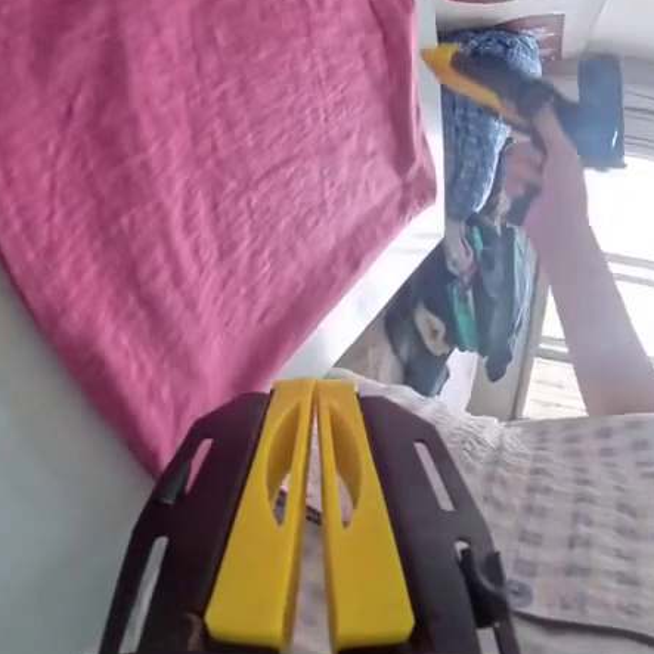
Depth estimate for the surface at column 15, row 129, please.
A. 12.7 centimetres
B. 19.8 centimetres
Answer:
A. 12.7 centimetres
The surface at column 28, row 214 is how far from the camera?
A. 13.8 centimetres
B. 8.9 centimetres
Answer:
A. 13.8 centimetres
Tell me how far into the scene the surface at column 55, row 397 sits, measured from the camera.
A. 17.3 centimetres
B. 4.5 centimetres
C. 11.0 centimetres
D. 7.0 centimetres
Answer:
A. 17.3 centimetres
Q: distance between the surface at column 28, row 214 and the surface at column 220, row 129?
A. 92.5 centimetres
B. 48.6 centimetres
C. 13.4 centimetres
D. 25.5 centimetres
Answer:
C. 13.4 centimetres
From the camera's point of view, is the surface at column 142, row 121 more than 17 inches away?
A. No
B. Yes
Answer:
A. No
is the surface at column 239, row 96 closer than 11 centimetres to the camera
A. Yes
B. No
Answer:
B. No
